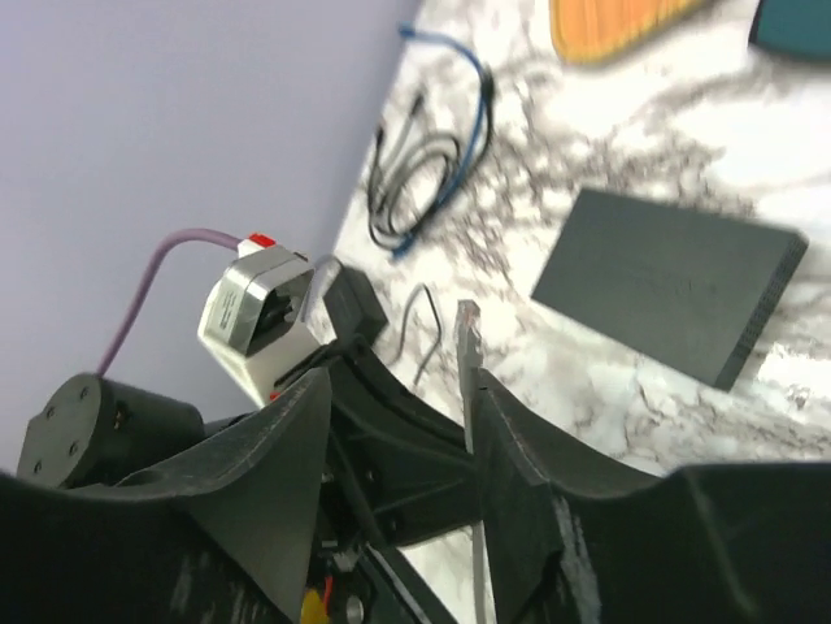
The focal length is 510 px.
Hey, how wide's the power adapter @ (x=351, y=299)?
6.5 cm
